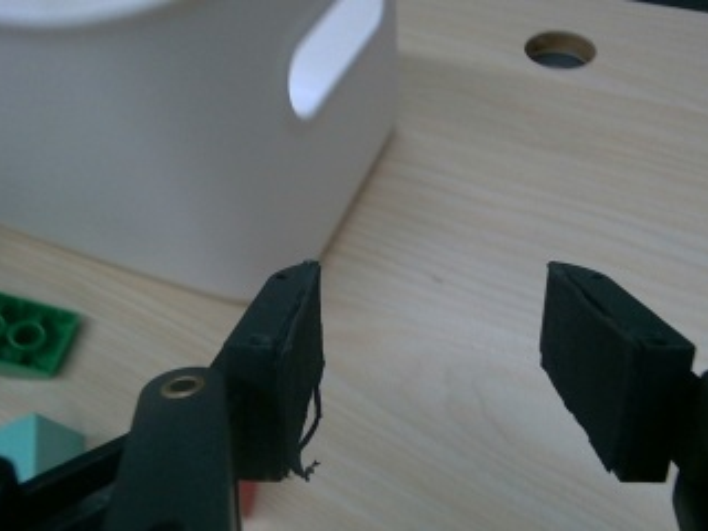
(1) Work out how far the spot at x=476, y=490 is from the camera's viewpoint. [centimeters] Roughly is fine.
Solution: About 18 cm from the camera.
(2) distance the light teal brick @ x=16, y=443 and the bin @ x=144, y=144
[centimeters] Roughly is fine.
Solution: I get 12 cm.
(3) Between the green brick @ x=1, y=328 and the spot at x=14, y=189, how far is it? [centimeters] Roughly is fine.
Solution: Straight line: 6 cm.
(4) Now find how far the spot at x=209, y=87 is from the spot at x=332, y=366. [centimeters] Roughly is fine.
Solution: Looks like 13 cm.
